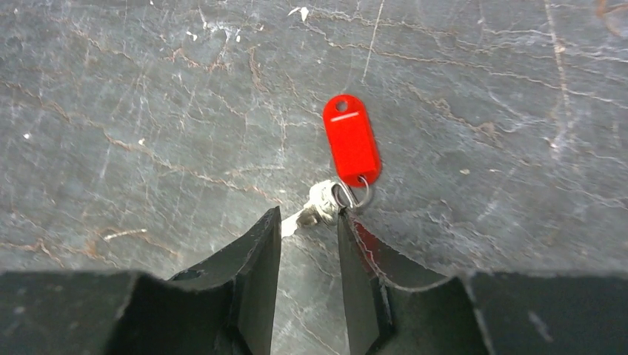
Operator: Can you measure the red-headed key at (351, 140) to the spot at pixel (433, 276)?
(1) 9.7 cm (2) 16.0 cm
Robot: 1
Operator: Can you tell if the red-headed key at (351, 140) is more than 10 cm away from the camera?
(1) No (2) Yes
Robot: 2
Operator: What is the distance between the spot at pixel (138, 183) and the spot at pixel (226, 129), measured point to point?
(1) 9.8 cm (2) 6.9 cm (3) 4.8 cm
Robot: 2
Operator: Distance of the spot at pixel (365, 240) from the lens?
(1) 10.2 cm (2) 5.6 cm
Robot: 1
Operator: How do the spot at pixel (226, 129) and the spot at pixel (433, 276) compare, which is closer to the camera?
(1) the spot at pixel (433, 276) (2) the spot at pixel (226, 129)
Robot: 1
